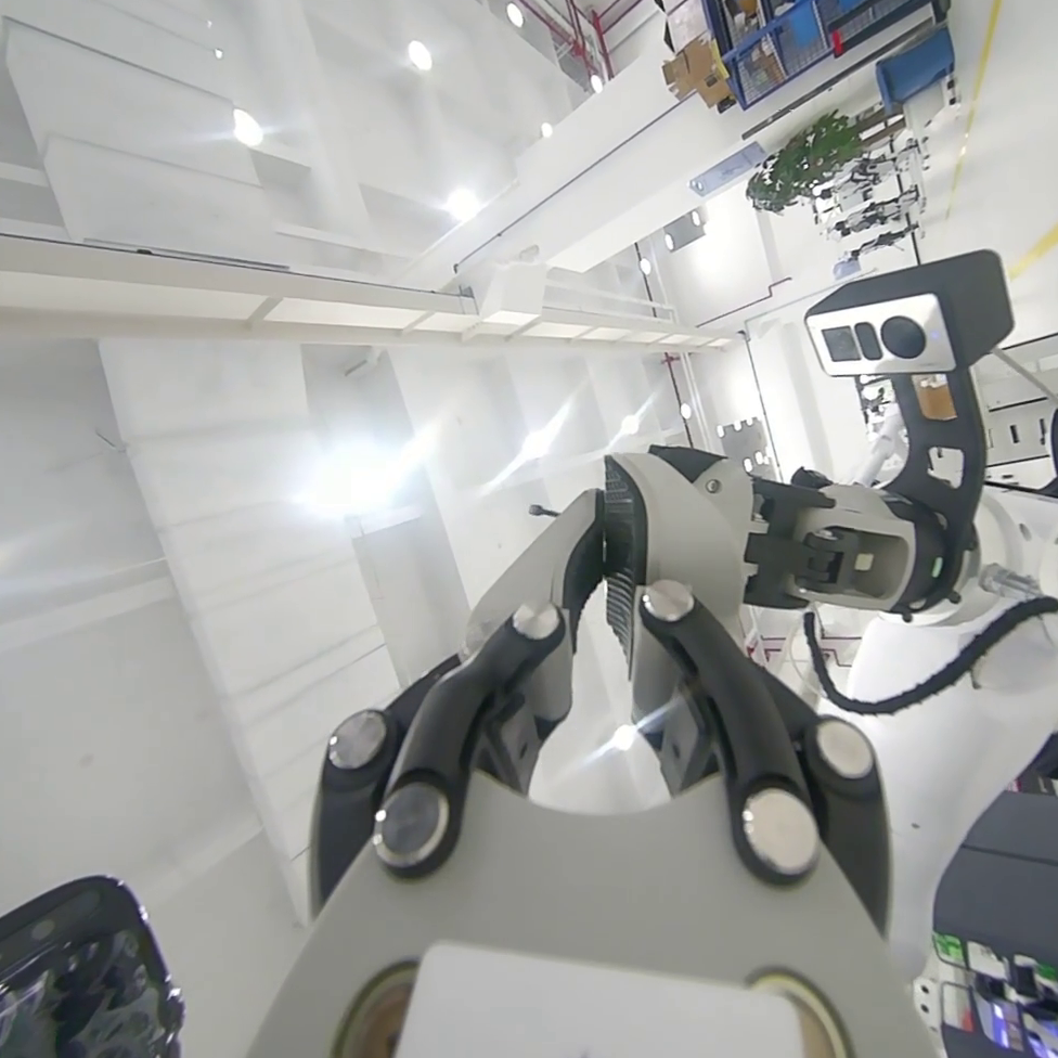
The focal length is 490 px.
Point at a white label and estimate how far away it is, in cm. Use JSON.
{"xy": [494, 1020], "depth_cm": 4.4}
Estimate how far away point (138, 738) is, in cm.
312.1
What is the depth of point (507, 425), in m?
5.599
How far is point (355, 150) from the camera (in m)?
4.485
